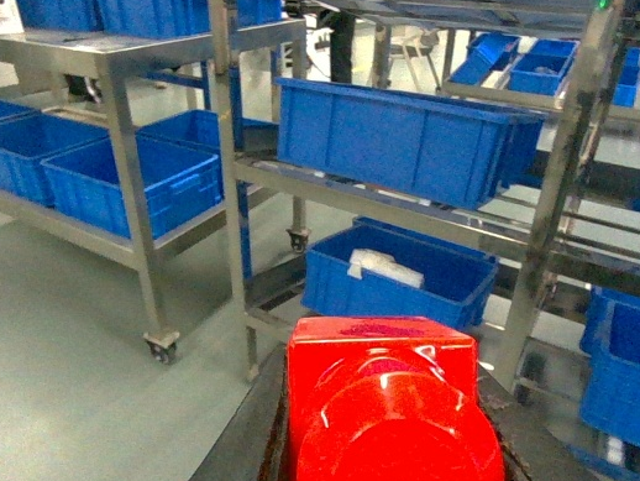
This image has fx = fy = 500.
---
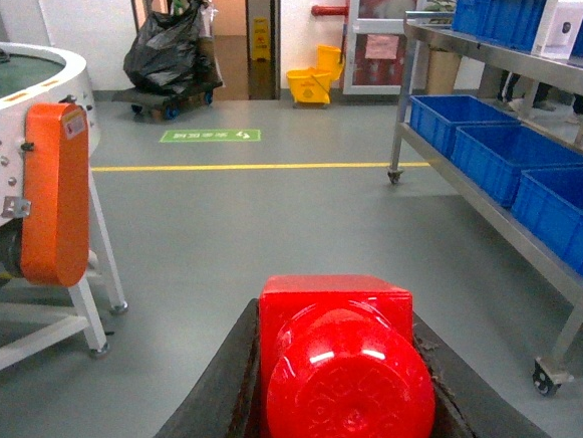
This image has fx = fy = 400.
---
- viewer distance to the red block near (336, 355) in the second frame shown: 2.5 inches
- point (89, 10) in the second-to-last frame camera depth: 56.3 inches
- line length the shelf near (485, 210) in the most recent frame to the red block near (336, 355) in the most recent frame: 62.9 inches
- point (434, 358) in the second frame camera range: 2.9 inches
